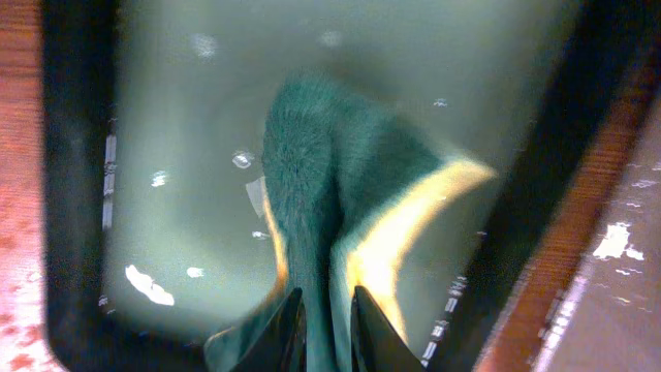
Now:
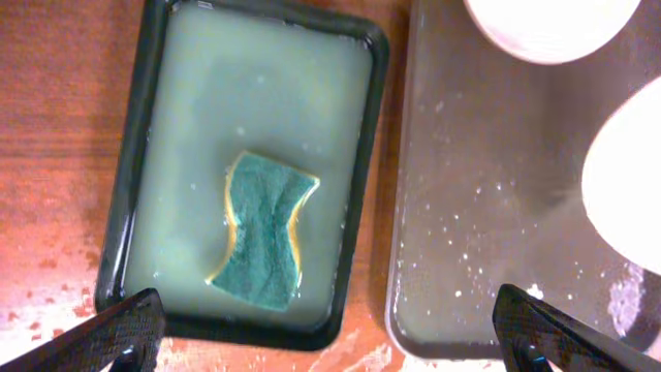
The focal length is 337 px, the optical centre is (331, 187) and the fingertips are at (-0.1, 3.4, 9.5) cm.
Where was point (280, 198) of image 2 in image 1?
[356, 188]
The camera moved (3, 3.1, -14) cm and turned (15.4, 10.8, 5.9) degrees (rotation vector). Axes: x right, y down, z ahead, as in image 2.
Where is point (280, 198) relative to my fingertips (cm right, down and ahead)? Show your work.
Match in image 1: (356, 188)
Lens distortion: small
Without the rotation = (356, 188) rotated by (-15.4, -10.8, -5.9) degrees = (297, 282)
Disparity in y = 282 - 198 = 84 px
Pixels from centre = 282 - 187 = 95 px
Depth = (focal length × move down - pixels from centre × move ahead) / disparity = (337 × 3.1 - 95 × (-14)) / 84 = (1044.7 - (-1330)) / 84 = 2374.7 / 84 = 28.3 cm
Right of the camera = (x - centre x) × depth / focal length = (280 - 331) × 28.3 / 337 = -4.3 cm
Down from the camera = (y - centre y) × depth / focal length = (198 - 187) × 28.3 / 337 = 0.9 cm
From the fingertips = (right, down, depth) - fingertips = (-4.3, 0.9, 28.3) - (-0.1, 3.4, 9.5) = (-4.2, -2.5, 18.8) cm
Between the fingers? no
